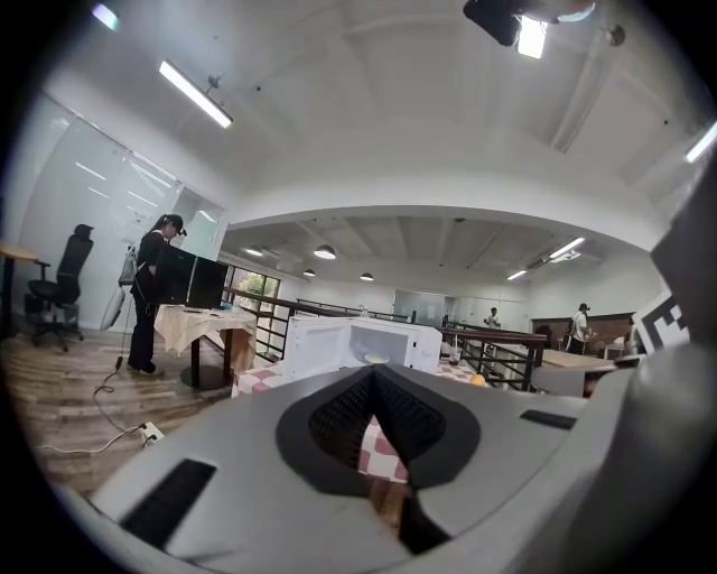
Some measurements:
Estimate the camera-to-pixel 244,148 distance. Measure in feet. 7.0 ft.
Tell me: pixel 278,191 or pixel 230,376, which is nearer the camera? Pixel 230,376.
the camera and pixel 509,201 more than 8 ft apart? No.
